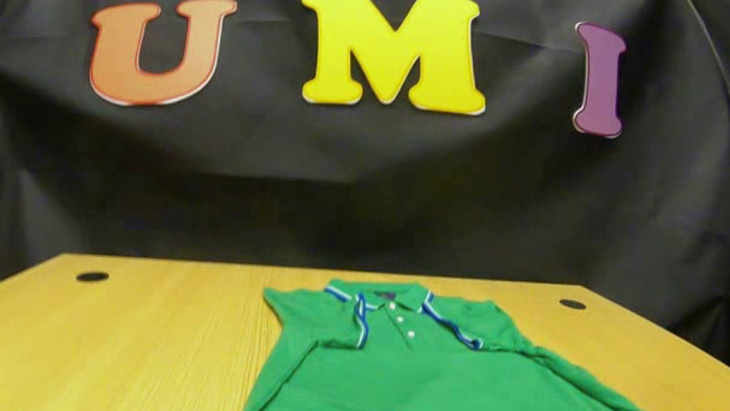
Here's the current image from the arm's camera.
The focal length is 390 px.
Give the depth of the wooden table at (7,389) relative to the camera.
I'd say 18.8 cm.
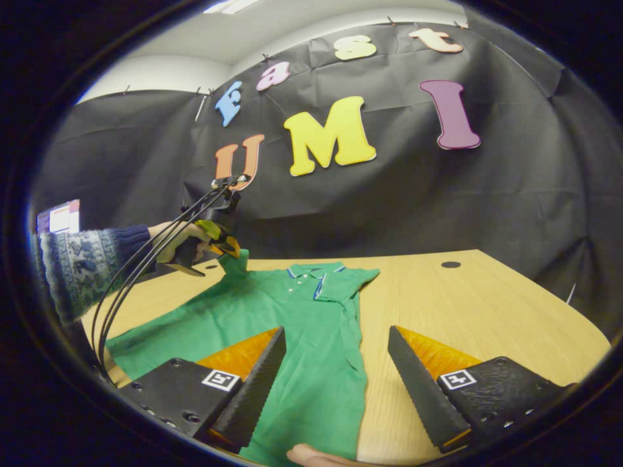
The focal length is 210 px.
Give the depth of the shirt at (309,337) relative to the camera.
I'd say 25.8 cm.
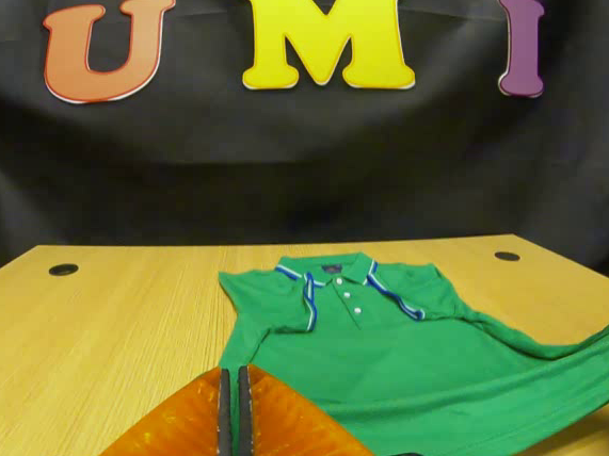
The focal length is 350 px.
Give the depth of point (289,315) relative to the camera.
I'd say 38.0 cm.
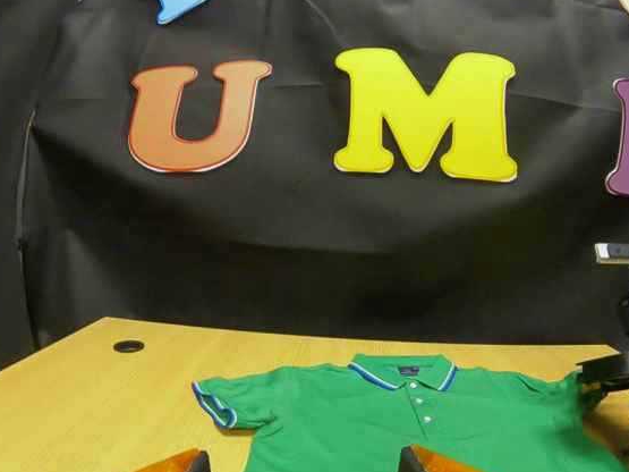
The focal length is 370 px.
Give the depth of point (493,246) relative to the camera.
I'd say 64.1 cm.
